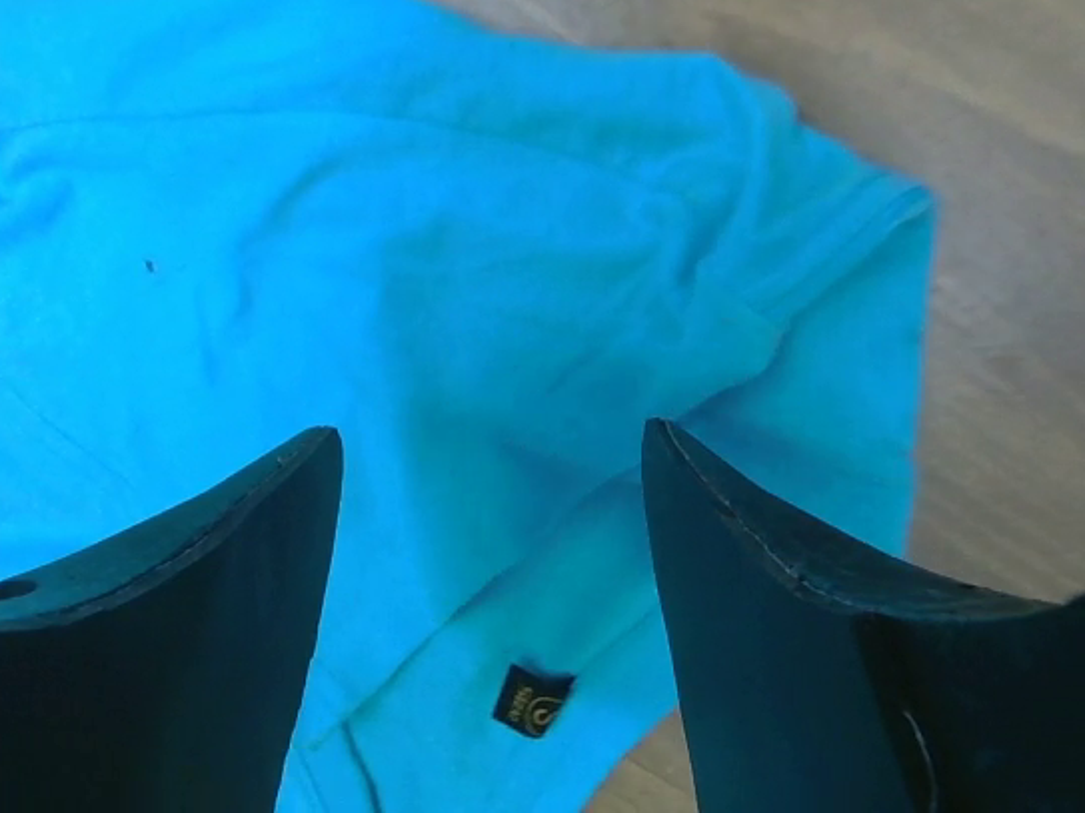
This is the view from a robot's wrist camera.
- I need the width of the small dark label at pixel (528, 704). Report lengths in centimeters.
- 1.6 centimeters
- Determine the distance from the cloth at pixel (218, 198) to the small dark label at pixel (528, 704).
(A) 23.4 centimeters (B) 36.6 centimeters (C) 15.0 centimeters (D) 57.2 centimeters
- C
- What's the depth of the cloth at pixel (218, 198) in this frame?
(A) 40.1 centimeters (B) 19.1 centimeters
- B
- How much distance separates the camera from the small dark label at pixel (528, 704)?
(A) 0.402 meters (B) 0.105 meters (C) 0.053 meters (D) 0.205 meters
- D
